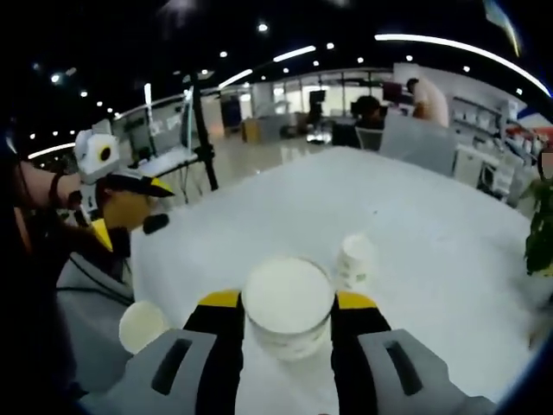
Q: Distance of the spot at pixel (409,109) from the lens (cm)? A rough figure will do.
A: The depth is 207 centimeters.
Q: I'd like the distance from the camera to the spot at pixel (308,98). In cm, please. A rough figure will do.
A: The camera is 422 centimeters from the spot at pixel (308,98).
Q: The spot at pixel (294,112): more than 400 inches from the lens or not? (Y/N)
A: N
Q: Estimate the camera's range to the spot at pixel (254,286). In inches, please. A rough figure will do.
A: Approximately 4 inches.
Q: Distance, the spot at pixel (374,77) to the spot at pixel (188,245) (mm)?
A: I'd say 5920 millimeters.
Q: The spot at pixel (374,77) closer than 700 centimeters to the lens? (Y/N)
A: Y
